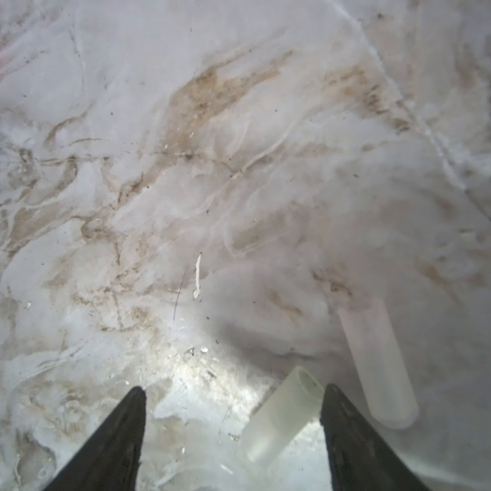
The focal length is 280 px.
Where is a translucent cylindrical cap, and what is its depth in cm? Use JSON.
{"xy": [367, 326], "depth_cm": 10.2}
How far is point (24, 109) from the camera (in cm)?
15.7
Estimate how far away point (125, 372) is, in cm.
13.8
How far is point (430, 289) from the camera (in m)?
0.095
